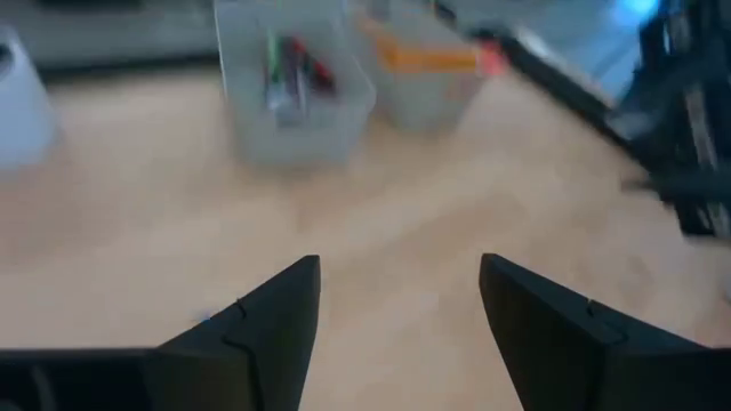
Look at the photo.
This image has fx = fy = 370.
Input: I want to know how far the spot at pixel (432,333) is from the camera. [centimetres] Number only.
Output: 29.8
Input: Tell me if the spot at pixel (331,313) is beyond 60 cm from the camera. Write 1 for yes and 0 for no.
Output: 0
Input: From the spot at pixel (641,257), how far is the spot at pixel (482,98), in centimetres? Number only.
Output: 29.2
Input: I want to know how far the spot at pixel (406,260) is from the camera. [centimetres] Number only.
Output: 33.2
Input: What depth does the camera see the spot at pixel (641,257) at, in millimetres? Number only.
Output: 434
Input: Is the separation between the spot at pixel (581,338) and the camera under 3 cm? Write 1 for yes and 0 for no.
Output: 0
